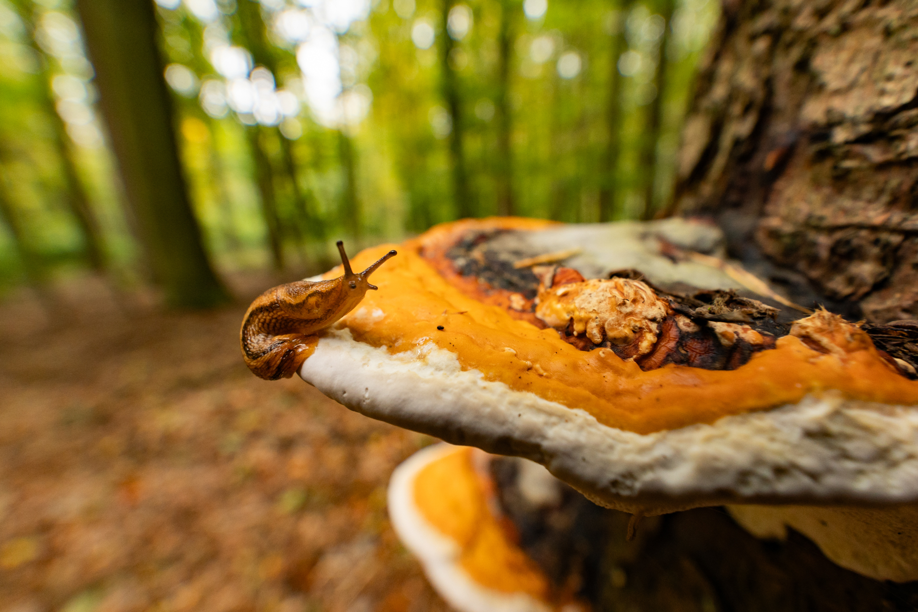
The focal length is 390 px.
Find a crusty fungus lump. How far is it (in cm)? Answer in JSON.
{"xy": [604, 311], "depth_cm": 8.3}
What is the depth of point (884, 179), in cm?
10.2
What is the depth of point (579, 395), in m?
0.069
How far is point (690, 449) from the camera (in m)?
0.061
